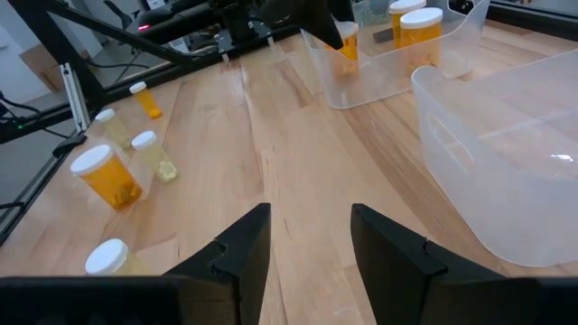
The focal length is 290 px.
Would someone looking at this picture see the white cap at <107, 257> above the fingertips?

No

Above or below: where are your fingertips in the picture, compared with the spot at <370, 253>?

Above

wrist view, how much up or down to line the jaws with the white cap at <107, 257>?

71 millimeters down

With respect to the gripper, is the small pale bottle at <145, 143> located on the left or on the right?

Left

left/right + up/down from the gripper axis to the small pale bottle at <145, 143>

166 millimeters left, 36 millimeters down

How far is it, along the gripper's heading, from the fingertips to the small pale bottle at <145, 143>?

211 millimeters

